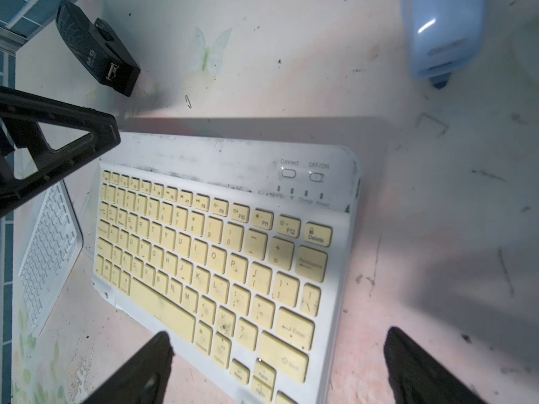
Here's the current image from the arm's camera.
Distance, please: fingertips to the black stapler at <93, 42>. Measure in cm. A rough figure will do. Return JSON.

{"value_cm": 27}

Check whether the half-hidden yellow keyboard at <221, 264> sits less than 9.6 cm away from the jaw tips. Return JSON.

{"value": true}

